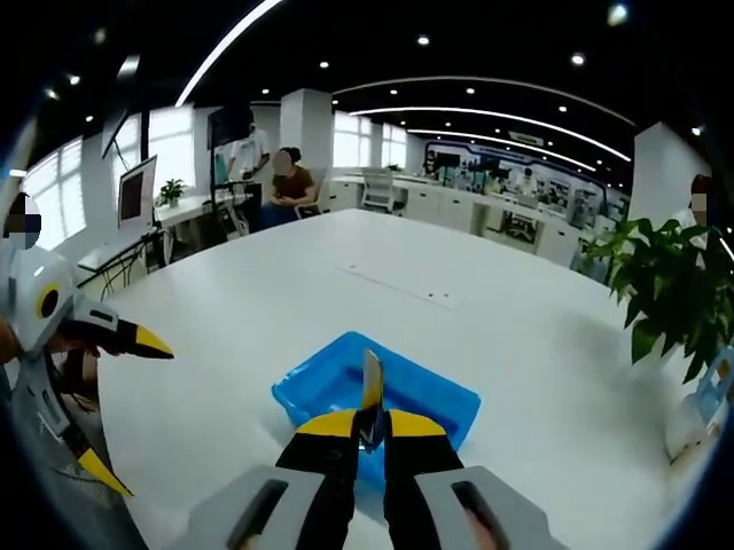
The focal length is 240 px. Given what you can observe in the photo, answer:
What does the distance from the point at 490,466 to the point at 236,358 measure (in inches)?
13.63

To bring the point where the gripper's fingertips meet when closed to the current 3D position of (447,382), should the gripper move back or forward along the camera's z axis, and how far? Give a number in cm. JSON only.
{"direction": "forward", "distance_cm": 9.5}

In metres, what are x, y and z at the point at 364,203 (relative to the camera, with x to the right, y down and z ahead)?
(-0.079, -1.077, 2.878)

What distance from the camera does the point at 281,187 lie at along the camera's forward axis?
193.6cm

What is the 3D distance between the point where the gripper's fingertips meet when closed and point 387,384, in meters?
0.149

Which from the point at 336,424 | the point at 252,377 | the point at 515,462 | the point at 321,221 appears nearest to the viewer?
the point at 336,424

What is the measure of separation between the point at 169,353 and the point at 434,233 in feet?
2.791

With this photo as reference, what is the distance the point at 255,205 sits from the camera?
2054 millimetres

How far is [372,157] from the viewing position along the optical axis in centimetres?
515.0

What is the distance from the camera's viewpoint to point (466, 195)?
7.122 feet

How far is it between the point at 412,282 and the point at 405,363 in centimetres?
28.9

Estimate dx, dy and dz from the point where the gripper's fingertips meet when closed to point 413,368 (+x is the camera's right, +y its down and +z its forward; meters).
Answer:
(0.041, 0.020, 0.116)

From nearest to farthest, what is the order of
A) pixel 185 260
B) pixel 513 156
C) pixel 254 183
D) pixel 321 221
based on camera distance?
pixel 185 260 < pixel 321 221 < pixel 254 183 < pixel 513 156

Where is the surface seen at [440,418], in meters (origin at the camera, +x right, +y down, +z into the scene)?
(0.076, 0.140, 0.229)

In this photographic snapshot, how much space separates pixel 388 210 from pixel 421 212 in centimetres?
42.3

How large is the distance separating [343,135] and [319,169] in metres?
3.200

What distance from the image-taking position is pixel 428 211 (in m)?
2.460

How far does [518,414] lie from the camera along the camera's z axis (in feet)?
0.760

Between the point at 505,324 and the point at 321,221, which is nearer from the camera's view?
the point at 505,324

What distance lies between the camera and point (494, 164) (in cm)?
371.9

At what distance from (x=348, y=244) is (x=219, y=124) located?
67.84 inches

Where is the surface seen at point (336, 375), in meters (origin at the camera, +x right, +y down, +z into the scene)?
(-0.040, 0.102, 0.274)

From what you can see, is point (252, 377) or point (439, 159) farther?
point (439, 159)

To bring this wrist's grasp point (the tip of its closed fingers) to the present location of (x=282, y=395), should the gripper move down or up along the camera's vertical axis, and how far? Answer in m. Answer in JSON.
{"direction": "down", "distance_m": 0.037}

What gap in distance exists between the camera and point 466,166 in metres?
4.146

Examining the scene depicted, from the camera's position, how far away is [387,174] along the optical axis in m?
2.530

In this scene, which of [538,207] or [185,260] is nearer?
[185,260]
